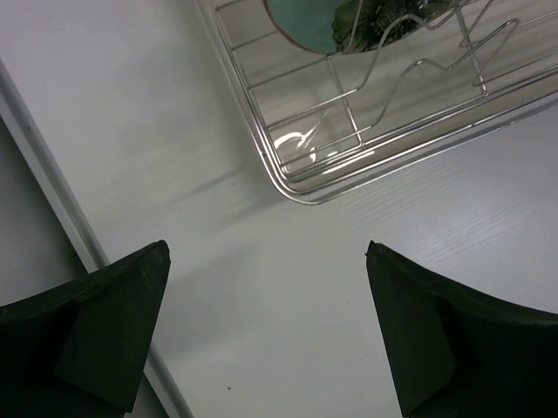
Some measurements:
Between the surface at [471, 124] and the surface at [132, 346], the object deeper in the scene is the surface at [471, 124].
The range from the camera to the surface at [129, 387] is 11.2 centimetres.
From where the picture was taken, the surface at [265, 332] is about 31.4 centimetres away.
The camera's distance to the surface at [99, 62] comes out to 28.1 centimetres.
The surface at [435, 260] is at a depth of 32.7 centimetres.
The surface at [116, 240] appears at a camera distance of 29.4 centimetres.
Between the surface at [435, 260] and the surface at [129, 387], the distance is 29.2 centimetres.
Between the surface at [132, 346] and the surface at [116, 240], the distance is 20.3 centimetres.
